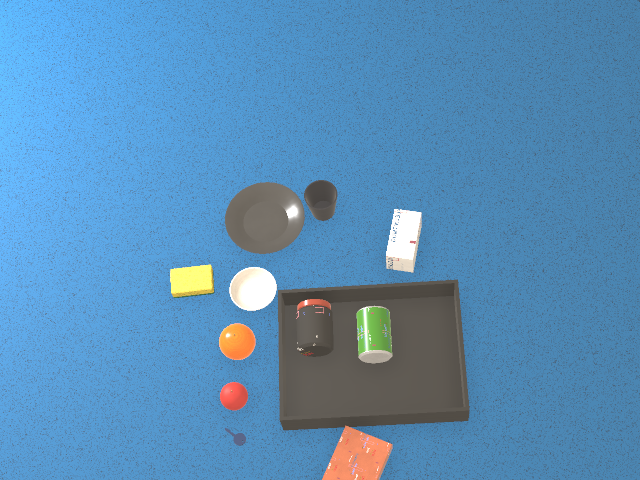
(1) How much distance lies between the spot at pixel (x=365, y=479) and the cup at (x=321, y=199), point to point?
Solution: 68 cm
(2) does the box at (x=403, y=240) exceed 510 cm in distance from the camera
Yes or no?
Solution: no
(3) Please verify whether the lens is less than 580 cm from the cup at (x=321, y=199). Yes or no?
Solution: yes
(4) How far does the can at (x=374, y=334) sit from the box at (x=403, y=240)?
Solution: 24 cm
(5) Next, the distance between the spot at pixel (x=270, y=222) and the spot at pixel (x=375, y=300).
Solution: 32 cm
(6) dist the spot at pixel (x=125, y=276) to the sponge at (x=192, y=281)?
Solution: 17 cm
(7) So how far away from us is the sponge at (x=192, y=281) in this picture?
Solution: 266 cm
